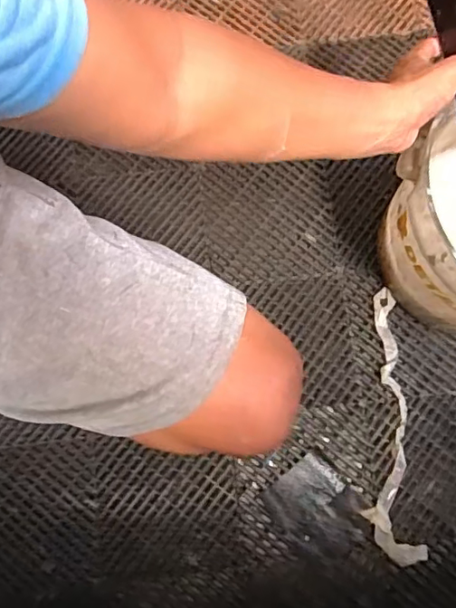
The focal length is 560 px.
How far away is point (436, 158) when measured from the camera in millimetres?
808

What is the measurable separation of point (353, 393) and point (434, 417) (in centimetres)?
12.5

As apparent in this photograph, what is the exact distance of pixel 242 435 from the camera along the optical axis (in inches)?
19.67

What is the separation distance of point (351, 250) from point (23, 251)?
0.55 meters

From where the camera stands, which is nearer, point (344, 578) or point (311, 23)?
point (344, 578)

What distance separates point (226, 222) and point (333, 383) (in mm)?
299

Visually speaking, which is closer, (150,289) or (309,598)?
(150,289)

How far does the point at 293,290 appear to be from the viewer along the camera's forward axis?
0.87 m

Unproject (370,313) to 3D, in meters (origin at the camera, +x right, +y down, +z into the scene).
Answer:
(0.220, 0.014, 0.865)

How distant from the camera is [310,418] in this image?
2.754ft

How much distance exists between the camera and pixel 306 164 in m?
0.89

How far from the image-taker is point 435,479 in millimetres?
830

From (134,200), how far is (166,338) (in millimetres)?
461

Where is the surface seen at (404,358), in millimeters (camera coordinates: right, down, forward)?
(268, 82, 853)

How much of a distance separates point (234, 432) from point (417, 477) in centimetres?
45.0

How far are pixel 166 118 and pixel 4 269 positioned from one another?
220mm

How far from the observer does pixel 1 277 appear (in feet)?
1.58

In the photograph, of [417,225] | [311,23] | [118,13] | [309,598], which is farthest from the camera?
[311,23]

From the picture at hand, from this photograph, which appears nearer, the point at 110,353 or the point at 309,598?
the point at 110,353

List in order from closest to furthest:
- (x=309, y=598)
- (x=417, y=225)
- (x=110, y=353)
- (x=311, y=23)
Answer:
(x=110, y=353) < (x=417, y=225) < (x=309, y=598) < (x=311, y=23)

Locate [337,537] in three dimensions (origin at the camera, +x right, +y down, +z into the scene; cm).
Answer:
(15.6, 33.3, 81.4)

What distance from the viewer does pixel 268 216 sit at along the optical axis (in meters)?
0.89

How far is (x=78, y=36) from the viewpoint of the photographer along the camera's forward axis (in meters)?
0.27
